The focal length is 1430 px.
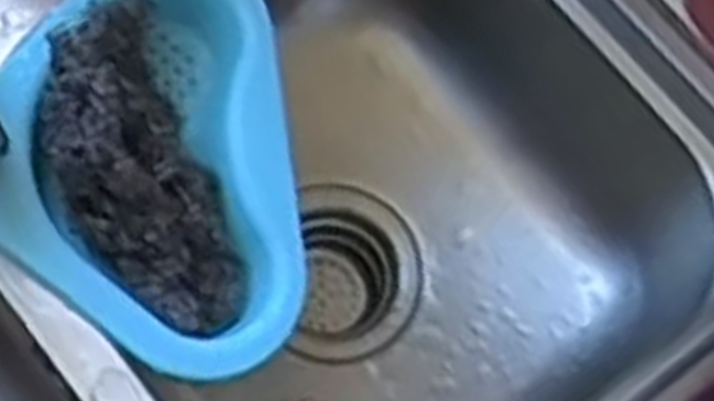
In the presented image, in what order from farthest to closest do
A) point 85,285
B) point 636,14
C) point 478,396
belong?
point 478,396 > point 636,14 > point 85,285

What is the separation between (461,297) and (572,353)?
7.3cm

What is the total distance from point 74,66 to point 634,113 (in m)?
0.305

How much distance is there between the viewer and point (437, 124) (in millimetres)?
915

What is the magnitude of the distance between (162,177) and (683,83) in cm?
27.7

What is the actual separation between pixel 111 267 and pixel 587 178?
29.9cm

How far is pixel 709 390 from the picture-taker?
0.715m

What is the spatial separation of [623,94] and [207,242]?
0.793 ft

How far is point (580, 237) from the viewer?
0.887 meters

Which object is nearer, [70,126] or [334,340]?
[70,126]

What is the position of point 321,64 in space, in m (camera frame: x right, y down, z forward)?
(-0.023, -0.086, 0.911)

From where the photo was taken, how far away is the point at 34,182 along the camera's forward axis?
2.281 ft

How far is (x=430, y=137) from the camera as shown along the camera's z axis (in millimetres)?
915

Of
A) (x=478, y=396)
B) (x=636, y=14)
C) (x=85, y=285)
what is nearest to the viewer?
(x=85, y=285)

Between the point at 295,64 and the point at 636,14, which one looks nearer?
the point at 636,14

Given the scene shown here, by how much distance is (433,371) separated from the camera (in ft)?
2.855

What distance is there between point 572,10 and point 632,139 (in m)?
0.080

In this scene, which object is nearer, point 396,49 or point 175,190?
point 175,190

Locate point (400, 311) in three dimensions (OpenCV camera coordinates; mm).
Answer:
(26, 68, 887)

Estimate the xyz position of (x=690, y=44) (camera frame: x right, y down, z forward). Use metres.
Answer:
(0.175, -0.083, 0.773)

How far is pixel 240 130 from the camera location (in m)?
0.738

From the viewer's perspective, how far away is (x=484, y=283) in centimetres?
89.6

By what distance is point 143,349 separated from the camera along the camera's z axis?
27.33 inches
